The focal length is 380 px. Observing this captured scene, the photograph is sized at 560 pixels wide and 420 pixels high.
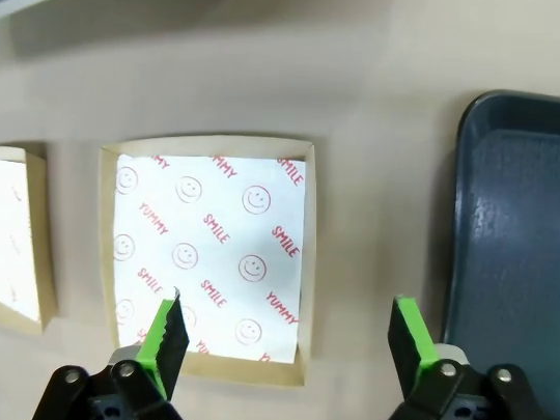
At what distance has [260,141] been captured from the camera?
22.1 cm

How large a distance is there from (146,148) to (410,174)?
162mm

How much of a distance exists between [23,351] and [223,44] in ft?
1.066

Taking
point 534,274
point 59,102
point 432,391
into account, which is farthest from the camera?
point 59,102

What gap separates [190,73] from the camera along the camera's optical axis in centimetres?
22.6

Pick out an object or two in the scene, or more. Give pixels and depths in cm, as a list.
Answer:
- empty paper-lined box (212, 257): 23.6 cm

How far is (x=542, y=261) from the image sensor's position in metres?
0.200

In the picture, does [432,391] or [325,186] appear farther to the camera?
[325,186]

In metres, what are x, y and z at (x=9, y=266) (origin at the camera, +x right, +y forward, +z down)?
(-0.238, 0.269, 0.050)

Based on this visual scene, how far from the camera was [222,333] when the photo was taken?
9.51 inches

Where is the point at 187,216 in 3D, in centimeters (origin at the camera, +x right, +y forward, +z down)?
(-5.9, 23.5, 0.4)

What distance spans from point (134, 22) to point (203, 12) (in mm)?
53

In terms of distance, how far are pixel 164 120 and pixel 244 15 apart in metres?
0.085

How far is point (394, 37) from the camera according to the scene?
0.668ft

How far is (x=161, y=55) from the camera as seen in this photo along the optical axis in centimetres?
22.7

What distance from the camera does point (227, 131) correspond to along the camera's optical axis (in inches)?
8.92

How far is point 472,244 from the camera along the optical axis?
0.207m

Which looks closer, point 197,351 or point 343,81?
point 343,81
